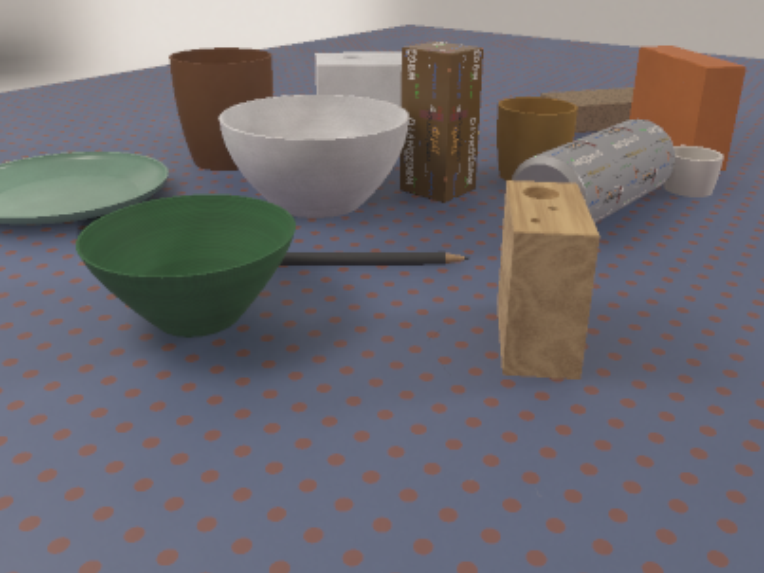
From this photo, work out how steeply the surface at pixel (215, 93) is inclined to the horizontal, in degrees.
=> 87 deg
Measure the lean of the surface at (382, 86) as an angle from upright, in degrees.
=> 0 deg
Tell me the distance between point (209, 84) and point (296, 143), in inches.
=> 5.5 inches
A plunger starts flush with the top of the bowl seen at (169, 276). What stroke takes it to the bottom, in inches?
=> 1.6 inches
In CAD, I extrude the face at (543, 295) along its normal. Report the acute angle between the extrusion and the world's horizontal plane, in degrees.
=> 0 deg
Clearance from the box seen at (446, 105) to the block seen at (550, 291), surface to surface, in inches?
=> 5.6 inches
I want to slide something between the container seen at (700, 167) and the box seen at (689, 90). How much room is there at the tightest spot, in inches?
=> 0.9 inches
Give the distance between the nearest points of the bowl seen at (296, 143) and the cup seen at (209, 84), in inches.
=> 1.0 inches
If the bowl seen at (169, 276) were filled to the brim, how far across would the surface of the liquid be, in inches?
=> 3.7 inches
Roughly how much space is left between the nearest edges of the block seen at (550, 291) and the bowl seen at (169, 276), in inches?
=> 3.8 inches
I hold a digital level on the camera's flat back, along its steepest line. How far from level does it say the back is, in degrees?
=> 62 deg
